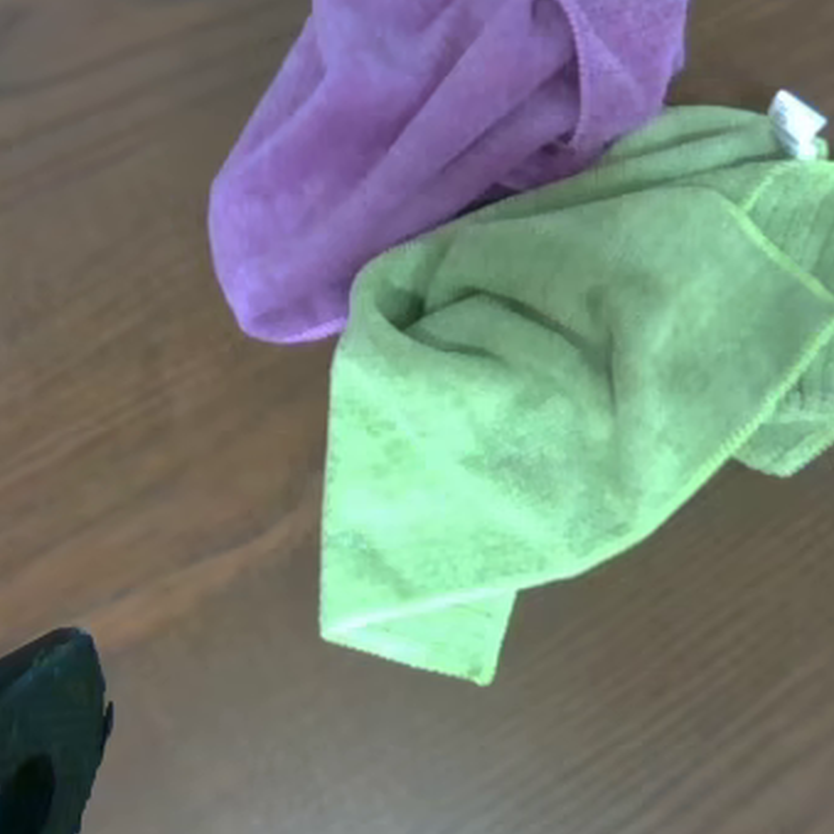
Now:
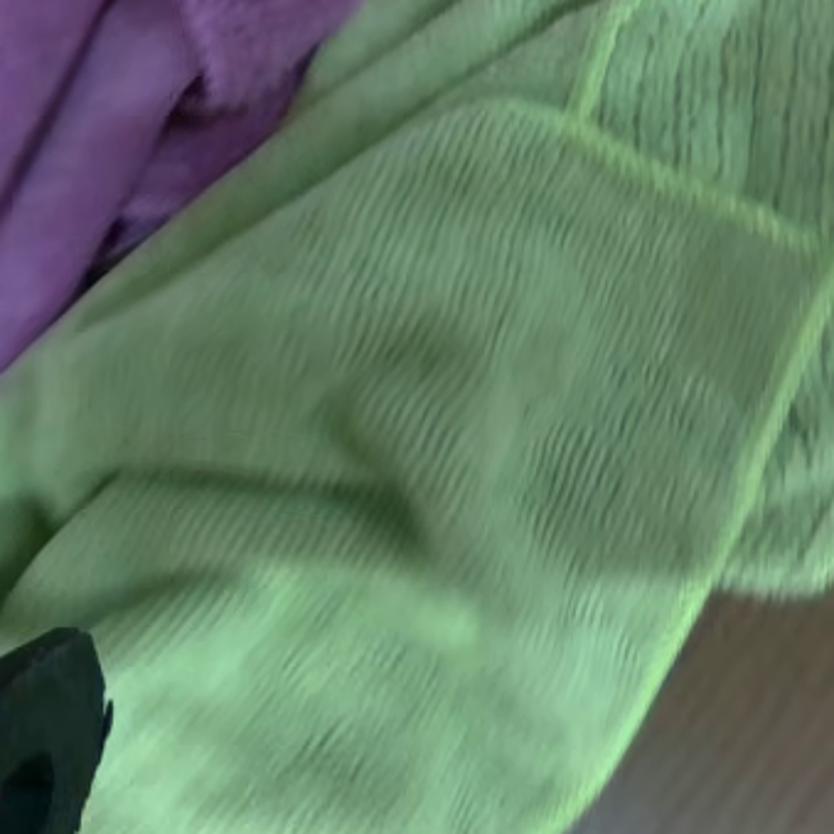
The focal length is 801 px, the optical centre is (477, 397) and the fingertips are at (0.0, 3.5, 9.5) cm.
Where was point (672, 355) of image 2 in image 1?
[750, 336]
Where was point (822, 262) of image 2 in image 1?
out of view
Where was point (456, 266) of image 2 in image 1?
[668, 255]
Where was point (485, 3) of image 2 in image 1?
[712, 144]
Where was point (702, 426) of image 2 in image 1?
[754, 373]
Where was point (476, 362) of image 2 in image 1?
[664, 298]
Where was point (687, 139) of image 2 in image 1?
[790, 240]
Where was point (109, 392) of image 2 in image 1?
[496, 251]
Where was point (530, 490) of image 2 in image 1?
[665, 368]
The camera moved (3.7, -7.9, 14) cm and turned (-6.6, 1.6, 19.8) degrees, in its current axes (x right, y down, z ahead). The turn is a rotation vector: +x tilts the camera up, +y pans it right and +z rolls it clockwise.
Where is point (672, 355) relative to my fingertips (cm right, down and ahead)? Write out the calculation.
Same point in image 1: (750, 336)
Lens distortion: small
With the camera's turn undone = (750, 336) rotated by (6.6, -1.6, -19.8) degrees = (678, 158)
Disparity in y = 158 − 355 = -197 px
Pixels from centre = 158 − 397 = -239 px
Depth = (focal length × move down − pixels from centre × move ahead) ÷ disparity = (801 × (-7.9) − (-239) × 14) ÷ (-197) = (-6327.9 − (-3346)) ÷ (-197) = -2981.9 ÷ (-197) = 15.1 cm
Right of the camera = (x − centre x) × depth ÷ focal length = (672 − 477) × 15.1 ÷ 801 = 3.7 cm
Down from the camera = (y − centre y) × depth ÷ focal length = (355 − 397) × 15.1 ÷ 801 = -0.8 cm
From the fingertips = (right, down, depth) − fingertips = (3.7, -0.8, 15.1) − (0.0, 3.5, 9.5) = (3.7, -4.3, 5.6) cm
Between the fingers? no
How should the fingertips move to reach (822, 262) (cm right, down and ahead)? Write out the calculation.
Same point in image 1: out of view, so can't triangulate
Estimated depth ≈ 13.7 cm
Right of the camera = (x − centre x) × depth ÷ focal length = (822 − 477) × 13.7 ÷ 801 = 5.9 cm
Down from the camera = (y − centre y) × depth ÷ focal length = (262 − 397) × 13.7 ÷ 801 = -2.3 cm
From the fingertips = (right, down, depth) − fingertips = (5.9, -2.3, 13.7) − (0.0, 3.5, 9.5) = (5.9, -5.8, 4.2) cm
Between the fingers? no
